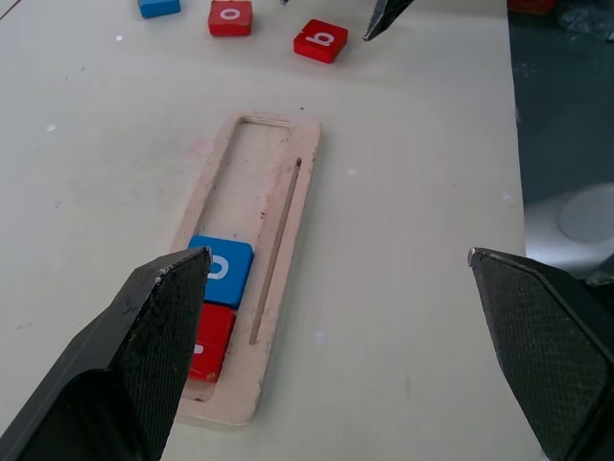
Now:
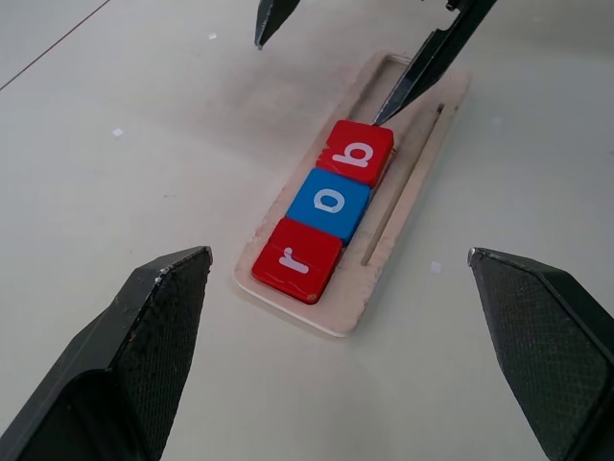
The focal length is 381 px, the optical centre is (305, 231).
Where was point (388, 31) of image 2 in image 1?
[238, 91]
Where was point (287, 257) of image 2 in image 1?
hidden
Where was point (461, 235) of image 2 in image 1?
[340, 287]
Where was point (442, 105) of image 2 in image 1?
[300, 159]
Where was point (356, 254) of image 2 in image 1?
[243, 334]
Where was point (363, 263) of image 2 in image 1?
[251, 342]
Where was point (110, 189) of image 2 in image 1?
out of view
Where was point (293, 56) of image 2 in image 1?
[146, 132]
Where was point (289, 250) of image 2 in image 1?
hidden
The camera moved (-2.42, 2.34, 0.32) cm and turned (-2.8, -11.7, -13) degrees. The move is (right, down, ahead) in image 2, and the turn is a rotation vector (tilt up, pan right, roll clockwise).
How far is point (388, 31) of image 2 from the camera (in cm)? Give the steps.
In image 1: (238, 91)
Lens distortion: small
With the camera's turn undone = (238, 91) rotated by (2.8, 11.7, 13) degrees = (351, 68)
Parallax in x = 351 - 388 = -37 px
Pixels from centre = 351 - 305 = 46 px
Depth = (focal length * move right - pixels from centre * move ahead) / parallax = (381 * (-2.42) - 46 * 0.32) / (-37) = (-922.02 - 14.72) / (-37) = -936.74 / (-37) = 25.3 cm
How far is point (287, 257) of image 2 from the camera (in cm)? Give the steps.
In image 1: hidden, so can't triangulate
Depth: about 16.6 cm
